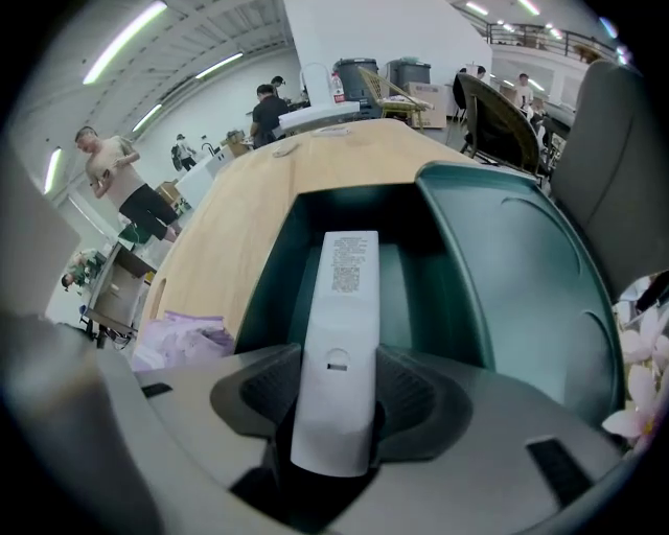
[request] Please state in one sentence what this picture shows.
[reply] A gripper holds a long white object with printed text on it over an open green container on a wooden table.
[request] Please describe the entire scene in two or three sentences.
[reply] In the foreground, a gripper with dark fingers holds a long white object above a dark green container with its lid open. The container rests on a light wooden table, with a crumpled pale purple item to the left and pink flowers to the right. Several people, chairs and bins are visible in the bright indoor space behind it.
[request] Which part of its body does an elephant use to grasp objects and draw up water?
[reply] An elephant uses its trunk.
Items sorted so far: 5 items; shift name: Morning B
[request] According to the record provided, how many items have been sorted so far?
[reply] 5 items
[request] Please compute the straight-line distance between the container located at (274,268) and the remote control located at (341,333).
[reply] about 72 mm
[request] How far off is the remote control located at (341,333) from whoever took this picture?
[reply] about 96 mm
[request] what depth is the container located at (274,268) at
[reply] about 121 mm
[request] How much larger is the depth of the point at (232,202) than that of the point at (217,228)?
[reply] about 44 mm
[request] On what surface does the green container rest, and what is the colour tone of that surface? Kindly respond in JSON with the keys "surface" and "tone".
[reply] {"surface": "wooden table", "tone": "light"}
